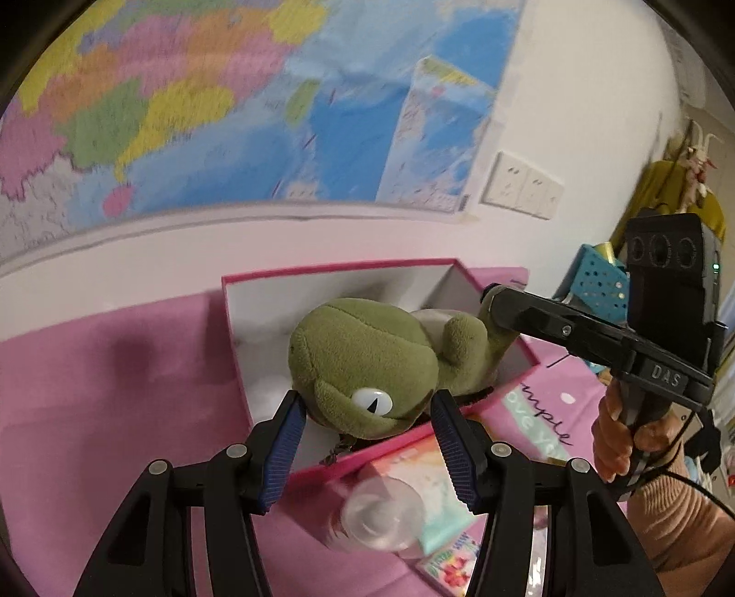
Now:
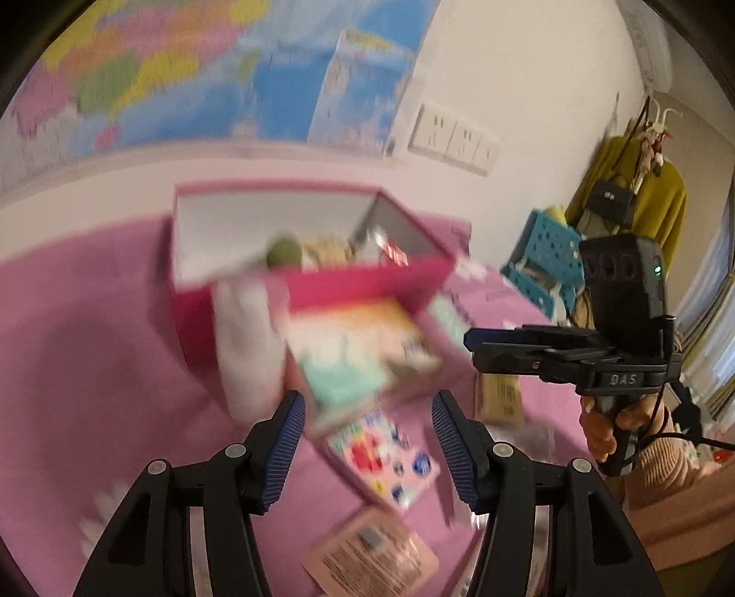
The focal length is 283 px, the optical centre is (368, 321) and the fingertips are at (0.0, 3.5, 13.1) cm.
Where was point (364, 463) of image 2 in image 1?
[455, 581]
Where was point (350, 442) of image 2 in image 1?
[443, 565]
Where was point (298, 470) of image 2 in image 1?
[393, 585]
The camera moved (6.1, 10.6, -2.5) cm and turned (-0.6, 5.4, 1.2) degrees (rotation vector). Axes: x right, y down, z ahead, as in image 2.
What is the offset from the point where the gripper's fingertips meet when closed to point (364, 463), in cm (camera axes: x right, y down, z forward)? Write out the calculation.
Match in image 1: (455, 581)
Lens distortion: too large to triangulate
Estimated depth ≈ 17.7 cm
Right of the camera ≈ -0.2 cm
Down from the camera ≈ 9.8 cm
Offset = (right, down, depth) - fingertips = (-0.2, 9.8, 17.7) - (0.0, 3.5, 13.1) = (-0.2, 6.3, 4.6) cm
Between the fingers? no
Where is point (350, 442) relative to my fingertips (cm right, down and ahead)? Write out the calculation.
Match in image 1: (443, 565)
Lens distortion: too large to triangulate
Estimated depth ≈ 18.7 cm
Right of the camera ≈ -1.2 cm
Down from the camera ≈ 8.5 cm
Offset = (right, down, depth) - fingertips = (-1.2, 8.5, 18.7) - (0.0, 3.5, 13.1) = (-1.2, 5.0, 5.6) cm
Between the fingers? no
